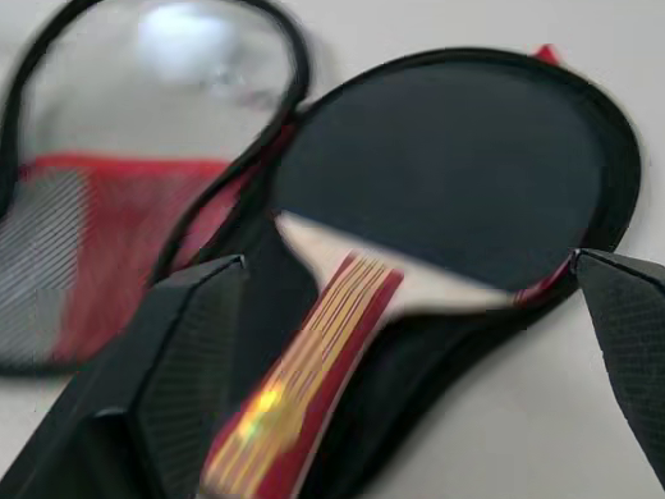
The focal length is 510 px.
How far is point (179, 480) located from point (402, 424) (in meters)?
0.120

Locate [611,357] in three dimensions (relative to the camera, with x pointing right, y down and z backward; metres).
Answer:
(0.051, 0.020, -0.090)

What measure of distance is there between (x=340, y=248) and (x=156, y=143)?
13.9 cm

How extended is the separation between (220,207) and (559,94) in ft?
0.626

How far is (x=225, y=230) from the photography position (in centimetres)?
23.9

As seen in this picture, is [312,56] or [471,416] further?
[312,56]

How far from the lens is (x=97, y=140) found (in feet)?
0.972

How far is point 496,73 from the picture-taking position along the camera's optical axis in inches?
11.13

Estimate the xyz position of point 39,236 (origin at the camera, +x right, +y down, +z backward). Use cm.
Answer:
(-14.3, -0.7, -25.2)

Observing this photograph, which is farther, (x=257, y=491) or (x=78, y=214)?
(x=78, y=214)

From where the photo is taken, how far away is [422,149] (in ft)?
0.841

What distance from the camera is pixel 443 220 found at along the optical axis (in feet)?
0.746

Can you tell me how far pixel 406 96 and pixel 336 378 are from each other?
0.171m

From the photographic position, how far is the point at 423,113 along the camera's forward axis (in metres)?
0.271

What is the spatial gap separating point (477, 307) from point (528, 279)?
2.6 cm

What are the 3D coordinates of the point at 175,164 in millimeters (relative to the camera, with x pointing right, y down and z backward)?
(-81, -45, -266)

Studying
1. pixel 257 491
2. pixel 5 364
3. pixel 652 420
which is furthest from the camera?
pixel 5 364

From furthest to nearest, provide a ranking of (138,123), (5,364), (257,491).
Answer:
(138,123) → (5,364) → (257,491)

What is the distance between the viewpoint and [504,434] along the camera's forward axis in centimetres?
18.0

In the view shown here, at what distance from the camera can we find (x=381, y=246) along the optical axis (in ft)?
0.724

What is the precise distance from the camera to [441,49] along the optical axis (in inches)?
11.80

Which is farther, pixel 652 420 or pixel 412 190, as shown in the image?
pixel 412 190
